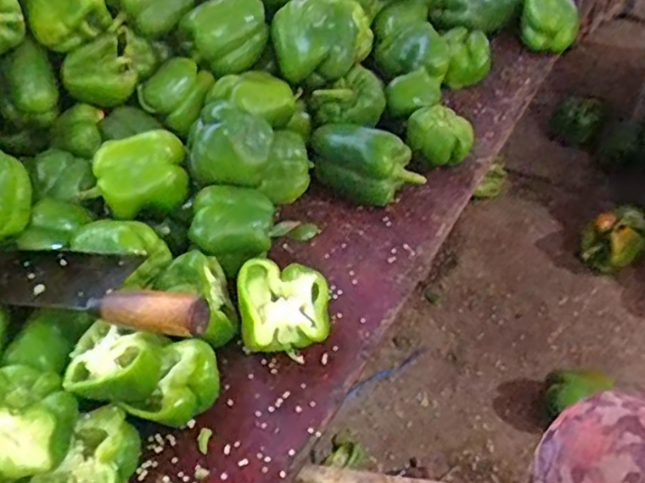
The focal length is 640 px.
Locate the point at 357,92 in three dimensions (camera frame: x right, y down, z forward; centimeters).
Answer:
(4.4, -18.6, 79.5)

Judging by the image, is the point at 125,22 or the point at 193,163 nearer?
the point at 193,163

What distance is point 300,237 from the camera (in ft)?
2.476

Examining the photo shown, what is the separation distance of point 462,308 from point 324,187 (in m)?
0.399

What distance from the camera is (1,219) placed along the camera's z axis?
60.5cm

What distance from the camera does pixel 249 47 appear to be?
0.789 m

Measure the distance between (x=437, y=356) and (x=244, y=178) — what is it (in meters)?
0.482

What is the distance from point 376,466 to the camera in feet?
2.830

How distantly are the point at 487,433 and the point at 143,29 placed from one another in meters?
0.690

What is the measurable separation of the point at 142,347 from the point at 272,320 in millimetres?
141

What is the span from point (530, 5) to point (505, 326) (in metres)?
0.614

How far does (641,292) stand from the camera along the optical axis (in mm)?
997

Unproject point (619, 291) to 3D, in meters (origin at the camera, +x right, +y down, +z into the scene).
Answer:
(0.478, 0.080, 1.025)

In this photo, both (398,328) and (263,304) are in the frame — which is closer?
(263,304)

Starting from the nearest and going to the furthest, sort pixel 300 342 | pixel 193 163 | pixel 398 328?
pixel 300 342
pixel 193 163
pixel 398 328

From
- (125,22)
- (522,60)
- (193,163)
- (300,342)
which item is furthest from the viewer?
(522,60)

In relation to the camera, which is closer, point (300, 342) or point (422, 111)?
point (300, 342)

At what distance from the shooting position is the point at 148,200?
64.6 centimetres

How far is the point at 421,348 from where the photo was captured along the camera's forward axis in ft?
3.302

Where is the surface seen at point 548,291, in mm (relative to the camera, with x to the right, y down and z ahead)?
(379, 85, 1065)

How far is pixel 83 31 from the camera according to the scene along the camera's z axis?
2.365ft

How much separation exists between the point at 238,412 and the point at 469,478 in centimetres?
40.8

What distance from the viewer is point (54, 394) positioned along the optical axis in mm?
512
